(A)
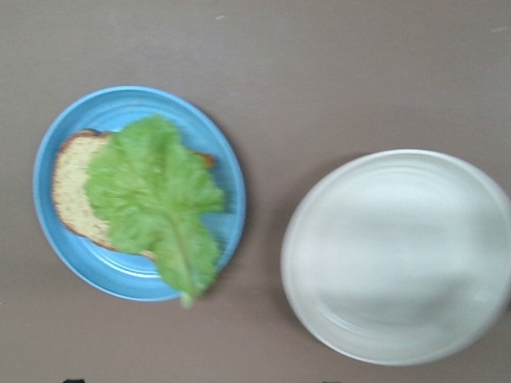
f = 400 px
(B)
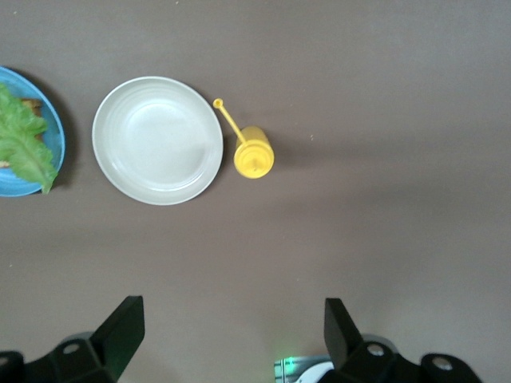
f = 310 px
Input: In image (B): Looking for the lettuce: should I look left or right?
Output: Left
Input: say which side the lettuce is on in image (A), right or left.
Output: Left
